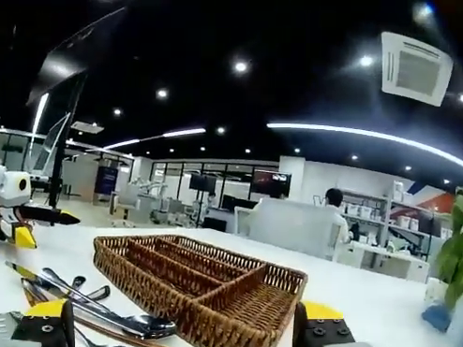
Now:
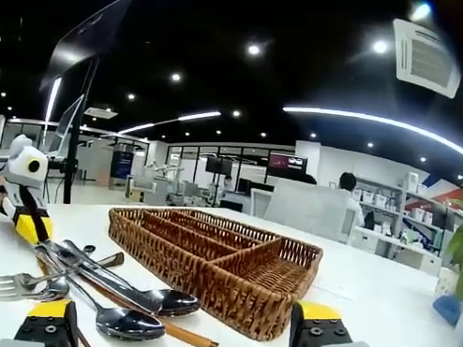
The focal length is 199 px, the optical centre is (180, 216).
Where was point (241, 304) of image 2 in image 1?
[226, 340]
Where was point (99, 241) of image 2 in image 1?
[85, 270]
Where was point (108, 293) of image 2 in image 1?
[99, 328]
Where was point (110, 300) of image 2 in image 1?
[100, 334]
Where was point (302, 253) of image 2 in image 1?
[286, 278]
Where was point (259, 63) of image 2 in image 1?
[245, 80]
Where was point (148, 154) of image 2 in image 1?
[132, 170]
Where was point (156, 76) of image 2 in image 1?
[143, 90]
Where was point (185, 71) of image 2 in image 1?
[171, 87]
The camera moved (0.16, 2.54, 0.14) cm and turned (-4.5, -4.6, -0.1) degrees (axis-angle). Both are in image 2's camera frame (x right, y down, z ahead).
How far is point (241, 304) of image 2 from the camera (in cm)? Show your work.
Match in image 1: (226, 340)
Lens distortion: too large to triangulate
Depth ≈ 16.2 cm
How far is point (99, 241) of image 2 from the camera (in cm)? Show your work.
Match in image 1: (85, 270)
Lens distortion: too large to triangulate
Depth ≈ 33.4 cm
